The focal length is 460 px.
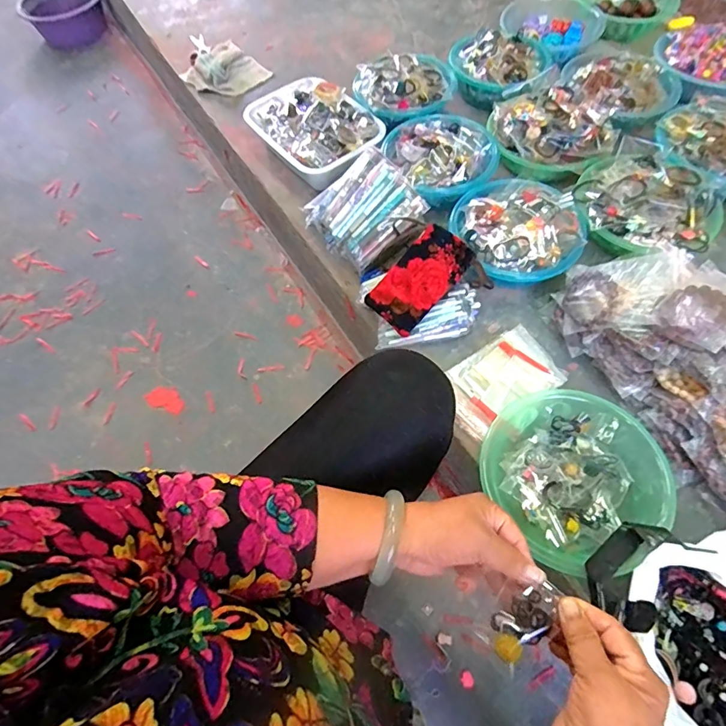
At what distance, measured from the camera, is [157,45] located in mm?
1290

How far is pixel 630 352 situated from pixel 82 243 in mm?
1300

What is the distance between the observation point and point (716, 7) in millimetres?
1136

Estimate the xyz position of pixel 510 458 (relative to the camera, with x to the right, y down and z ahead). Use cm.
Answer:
(21.7, 14.0, 67.3)

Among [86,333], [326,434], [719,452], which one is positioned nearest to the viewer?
[326,434]

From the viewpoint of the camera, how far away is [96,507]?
280 mm

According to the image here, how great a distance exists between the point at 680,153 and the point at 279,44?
3.385 ft

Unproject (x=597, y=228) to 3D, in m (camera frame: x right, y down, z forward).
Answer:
(0.409, -0.235, 0.800)

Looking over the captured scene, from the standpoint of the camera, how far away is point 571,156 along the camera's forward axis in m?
0.88

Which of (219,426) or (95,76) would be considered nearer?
(219,426)

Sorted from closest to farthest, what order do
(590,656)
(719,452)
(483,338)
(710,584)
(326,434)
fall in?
(590,656)
(326,434)
(710,584)
(719,452)
(483,338)

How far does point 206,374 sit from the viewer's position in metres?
0.98

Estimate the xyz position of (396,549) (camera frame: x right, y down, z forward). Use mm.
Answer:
(26, 146, 360)

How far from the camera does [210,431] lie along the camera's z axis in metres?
0.94

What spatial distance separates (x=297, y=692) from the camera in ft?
0.81

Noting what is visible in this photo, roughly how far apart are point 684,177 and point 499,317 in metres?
0.41

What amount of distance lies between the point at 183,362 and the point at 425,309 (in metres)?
0.57

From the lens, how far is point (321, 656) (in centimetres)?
31.5

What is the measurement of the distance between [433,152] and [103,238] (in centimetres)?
89.8

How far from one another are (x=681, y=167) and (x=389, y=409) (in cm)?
77.7

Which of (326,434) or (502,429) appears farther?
(502,429)

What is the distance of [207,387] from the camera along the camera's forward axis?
97.1 cm

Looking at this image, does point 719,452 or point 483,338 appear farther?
point 483,338
